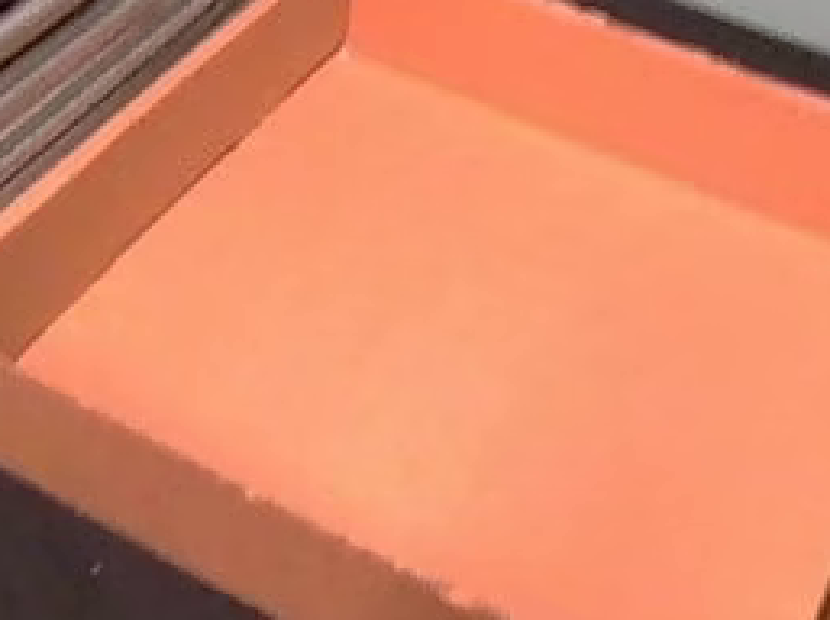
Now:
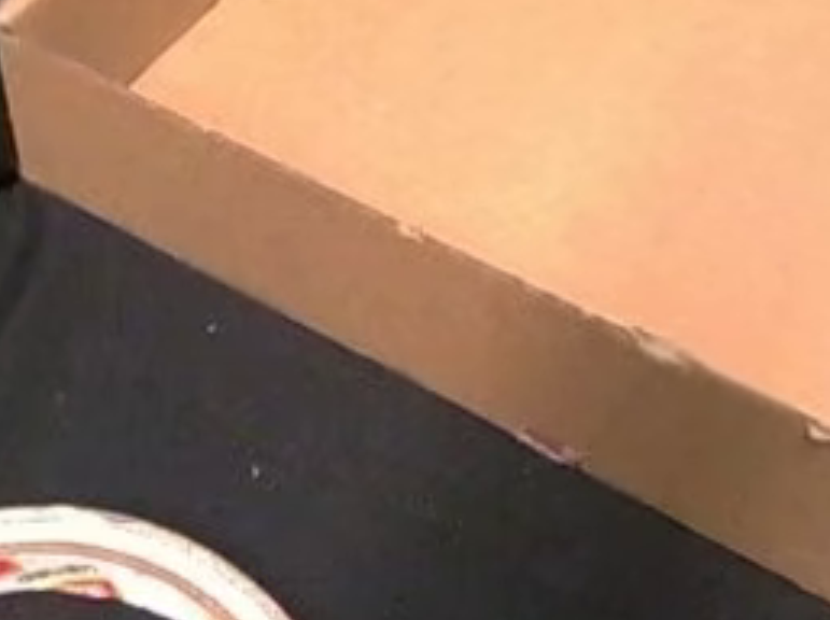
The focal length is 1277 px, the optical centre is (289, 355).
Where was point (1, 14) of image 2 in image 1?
out of view
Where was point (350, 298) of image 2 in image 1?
[211, 546]
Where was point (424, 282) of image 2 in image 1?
[270, 537]
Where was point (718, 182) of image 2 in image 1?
[533, 433]
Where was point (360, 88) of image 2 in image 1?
[229, 349]
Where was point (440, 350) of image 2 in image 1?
[287, 590]
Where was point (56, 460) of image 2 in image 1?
out of view
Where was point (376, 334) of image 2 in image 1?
[234, 575]
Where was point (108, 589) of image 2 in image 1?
out of view
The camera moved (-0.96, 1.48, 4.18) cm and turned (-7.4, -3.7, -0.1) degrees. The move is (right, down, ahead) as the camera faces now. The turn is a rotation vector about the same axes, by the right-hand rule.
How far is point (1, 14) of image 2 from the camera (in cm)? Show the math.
In image 1: out of view, so can't triangulate
Depth: about 22.4 cm
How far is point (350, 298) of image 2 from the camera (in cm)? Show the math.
In image 1: (211, 546)
Lens distortion: small
Without the rotation = (211, 546) rotated by (7.4, 3.7, 0.1) degrees = (294, 379)
Shift in y = 379 - 298 = 81 px
Pixels from centre = 379 - 355 = 24 px
Depth = (focal length * move down - pixels from centre * move ahead) / shift = (1277 * 1.48 - 24 * 4.18) / 81 = (1889.96 - 100.32) / 81 = 1789.64 / 81 = 22.1 cm
